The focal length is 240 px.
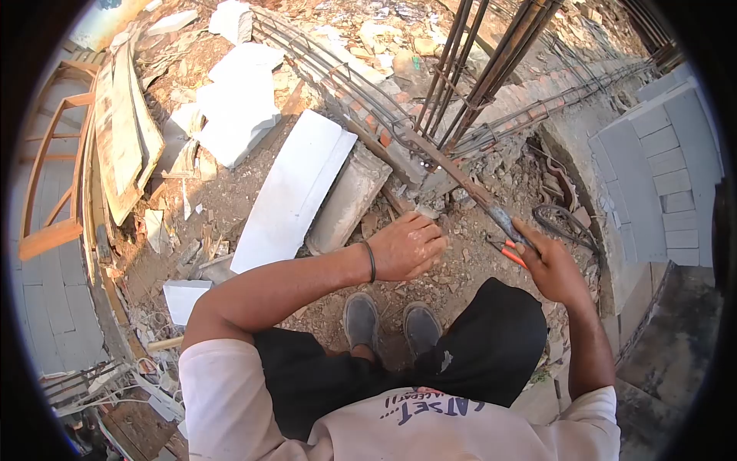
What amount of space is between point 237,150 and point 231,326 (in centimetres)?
65.3

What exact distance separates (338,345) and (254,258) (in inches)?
15.00

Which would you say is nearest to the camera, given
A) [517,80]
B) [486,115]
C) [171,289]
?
[486,115]

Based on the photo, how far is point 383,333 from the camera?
26.35 inches

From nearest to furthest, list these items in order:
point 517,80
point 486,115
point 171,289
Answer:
point 486,115
point 517,80
point 171,289

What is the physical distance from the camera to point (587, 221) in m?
0.625

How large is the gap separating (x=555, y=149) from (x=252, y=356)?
1.085m

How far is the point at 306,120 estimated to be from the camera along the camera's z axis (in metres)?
0.659

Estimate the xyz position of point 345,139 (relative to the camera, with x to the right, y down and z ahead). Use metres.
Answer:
(-0.085, -0.308, 0.698)

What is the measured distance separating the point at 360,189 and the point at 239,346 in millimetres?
593

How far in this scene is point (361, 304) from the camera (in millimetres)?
631

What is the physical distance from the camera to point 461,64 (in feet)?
0.880

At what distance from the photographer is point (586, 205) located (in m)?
0.638

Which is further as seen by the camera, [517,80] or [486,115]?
[517,80]

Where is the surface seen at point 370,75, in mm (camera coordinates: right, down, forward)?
(-4, -501, 608)

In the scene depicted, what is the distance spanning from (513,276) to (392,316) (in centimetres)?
40.4

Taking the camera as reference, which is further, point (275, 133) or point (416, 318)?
point (275, 133)

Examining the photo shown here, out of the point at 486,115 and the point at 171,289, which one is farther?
the point at 171,289

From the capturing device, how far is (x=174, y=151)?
2.105ft

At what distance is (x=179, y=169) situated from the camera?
68.2cm

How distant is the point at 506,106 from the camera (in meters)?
0.585

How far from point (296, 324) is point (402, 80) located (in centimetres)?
90.2

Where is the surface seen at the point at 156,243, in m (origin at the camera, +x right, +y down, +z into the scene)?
(-0.972, 0.029, 0.727)
